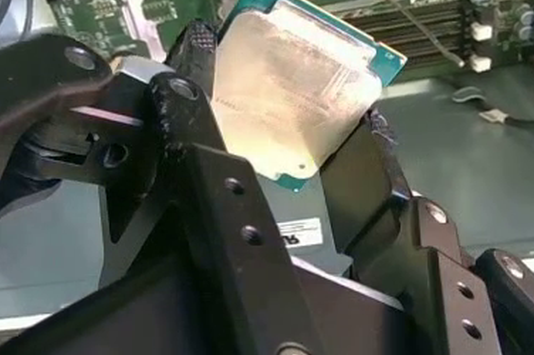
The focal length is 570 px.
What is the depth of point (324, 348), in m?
0.07
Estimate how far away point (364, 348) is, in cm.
7.9
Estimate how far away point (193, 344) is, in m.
0.07
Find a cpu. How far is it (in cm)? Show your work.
Position in the image: (296, 95)
Edges: (216, 50), (355, 127)
Span in the image = √((355 − 216)² + (127 − 50)²) = 159 px
True span ≈ 4.1 cm
Depth = focal length × true span / span in the image = 570 × 4.1 / 159 = 14.7 cm
